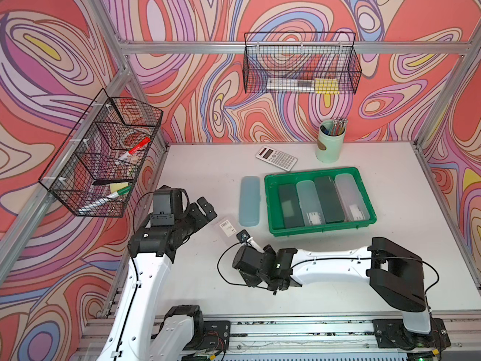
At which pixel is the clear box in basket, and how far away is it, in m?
(301, 84), 0.837 m
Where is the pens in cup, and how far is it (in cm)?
(338, 125), 106.2 cm
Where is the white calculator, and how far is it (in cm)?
(284, 161), 115.0 cm
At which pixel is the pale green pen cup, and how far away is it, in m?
(329, 148), 1.099 m
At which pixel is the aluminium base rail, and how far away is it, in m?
(317, 348), 0.737 m
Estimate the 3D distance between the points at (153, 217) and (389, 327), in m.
0.70
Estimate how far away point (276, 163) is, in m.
1.14
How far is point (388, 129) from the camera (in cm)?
123.1
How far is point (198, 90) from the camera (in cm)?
106.4
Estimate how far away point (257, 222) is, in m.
0.98
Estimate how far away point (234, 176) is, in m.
1.11
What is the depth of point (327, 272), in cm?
52.7
